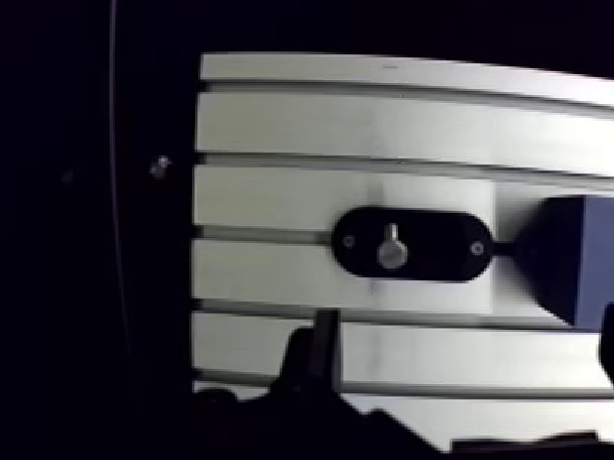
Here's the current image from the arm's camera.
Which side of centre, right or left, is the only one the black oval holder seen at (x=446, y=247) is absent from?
Left.

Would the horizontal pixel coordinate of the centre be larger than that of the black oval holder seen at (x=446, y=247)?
No.

